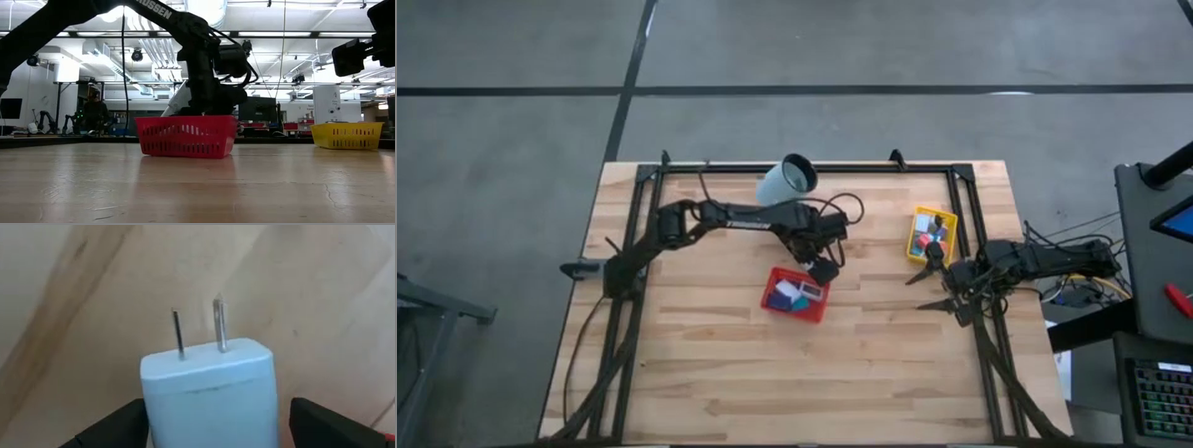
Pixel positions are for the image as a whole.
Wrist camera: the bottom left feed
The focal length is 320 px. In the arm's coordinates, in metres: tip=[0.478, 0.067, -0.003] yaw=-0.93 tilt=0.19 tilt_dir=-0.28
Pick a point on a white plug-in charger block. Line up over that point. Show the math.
White plug-in charger block: at (212, 423)
Where the gripper would land: (222, 409)
Error right in the picture: about -0.008 m
Error up in the picture: about 0.004 m
Picture right, in the arm's axes = (cos(yaw), sin(yaw)) = (cos(-0.93), sin(-0.93)) = (0.598, -0.802)
Picture up, in the arm's axes = (-sin(yaw), cos(yaw)) = (0.802, 0.598)
Move = error right * picture right + error up * picture up = -0.008 * (0.598, -0.802) + 0.004 * (0.802, 0.598) = (-0.002, 0.009) m
Target = tip + move = (0.478, 0.067) + (-0.002, 0.009) = (0.476, 0.076) m
Distance to move = sqrt((-0.002)^2 + 0.009^2) = 0.009 m
Already lined up (within 0.02 m)? 0.009 < 0.02, so yes
